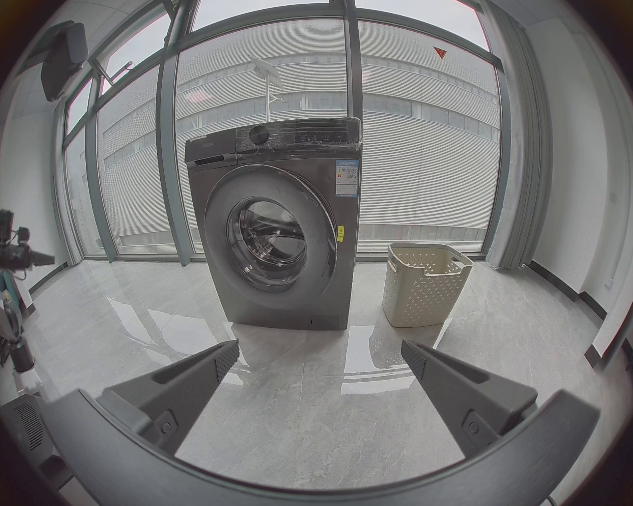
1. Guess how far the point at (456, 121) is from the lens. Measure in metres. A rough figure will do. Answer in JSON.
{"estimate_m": 0.92}
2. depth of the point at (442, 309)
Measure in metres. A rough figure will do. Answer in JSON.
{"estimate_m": 0.70}
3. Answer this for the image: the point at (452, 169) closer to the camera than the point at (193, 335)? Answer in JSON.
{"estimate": false}
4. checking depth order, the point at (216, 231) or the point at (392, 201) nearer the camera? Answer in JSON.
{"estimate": "point at (216, 231)"}
